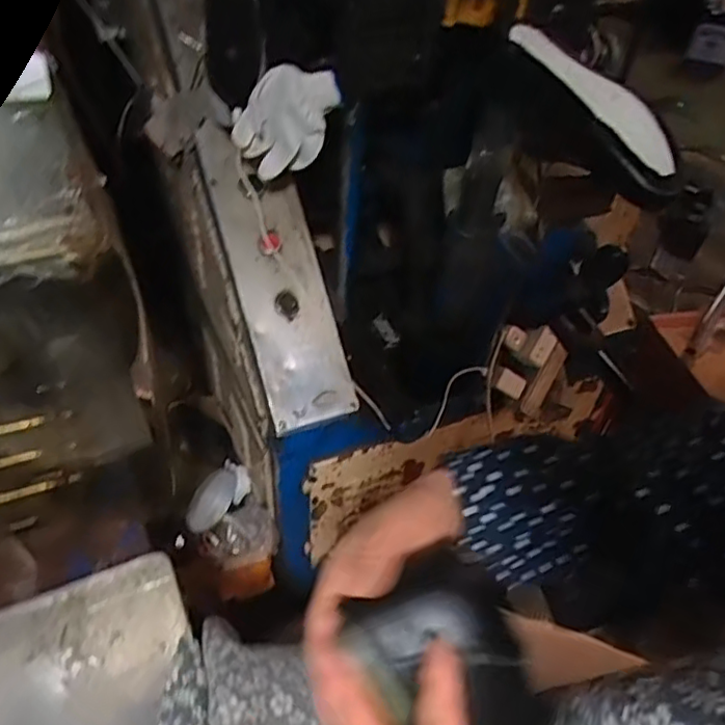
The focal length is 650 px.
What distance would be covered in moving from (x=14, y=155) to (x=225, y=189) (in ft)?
1.575

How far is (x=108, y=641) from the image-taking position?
561 mm

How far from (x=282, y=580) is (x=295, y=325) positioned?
1.728 feet

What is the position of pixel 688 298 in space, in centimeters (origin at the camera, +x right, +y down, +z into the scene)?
(120.3, -23.6, 238.9)

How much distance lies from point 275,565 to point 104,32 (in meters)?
1.196

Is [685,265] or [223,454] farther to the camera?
[685,265]

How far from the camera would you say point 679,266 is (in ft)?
7.254

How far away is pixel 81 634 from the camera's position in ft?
1.851

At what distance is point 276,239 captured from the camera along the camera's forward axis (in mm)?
924

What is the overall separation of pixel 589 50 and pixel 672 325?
112.4 centimetres

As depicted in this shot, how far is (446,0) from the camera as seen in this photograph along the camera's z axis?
721 millimetres

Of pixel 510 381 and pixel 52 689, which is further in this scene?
pixel 510 381

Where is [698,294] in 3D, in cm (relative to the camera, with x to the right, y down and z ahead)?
(122.9, -24.9, 236.5)

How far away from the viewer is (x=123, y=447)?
90.2 centimetres

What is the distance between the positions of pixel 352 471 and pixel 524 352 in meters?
0.330

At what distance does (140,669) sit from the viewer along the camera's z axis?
54.9 cm

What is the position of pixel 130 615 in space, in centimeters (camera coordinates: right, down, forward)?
(-20.8, 22.6, 57.9)

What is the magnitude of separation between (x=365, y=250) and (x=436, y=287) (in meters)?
0.465

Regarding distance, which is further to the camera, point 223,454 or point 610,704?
point 223,454

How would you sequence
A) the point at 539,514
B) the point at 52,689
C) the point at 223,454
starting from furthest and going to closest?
the point at 223,454 → the point at 52,689 → the point at 539,514

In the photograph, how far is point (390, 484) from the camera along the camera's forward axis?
108.6cm

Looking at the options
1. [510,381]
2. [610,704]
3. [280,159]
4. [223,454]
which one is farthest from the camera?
[223,454]

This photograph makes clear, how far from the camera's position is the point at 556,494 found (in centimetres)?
39.7
